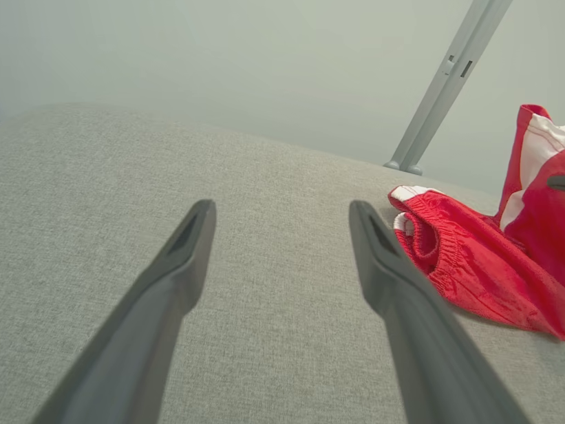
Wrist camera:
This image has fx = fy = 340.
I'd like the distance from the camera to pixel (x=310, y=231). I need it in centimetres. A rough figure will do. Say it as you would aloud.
thirty-three centimetres
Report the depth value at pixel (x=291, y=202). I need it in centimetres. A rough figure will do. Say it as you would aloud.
thirty-six centimetres
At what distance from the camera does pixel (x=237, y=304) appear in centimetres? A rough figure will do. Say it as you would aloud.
twenty-six centimetres
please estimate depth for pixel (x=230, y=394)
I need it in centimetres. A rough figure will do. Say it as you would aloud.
twenty-one centimetres
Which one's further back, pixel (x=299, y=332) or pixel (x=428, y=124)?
pixel (x=428, y=124)
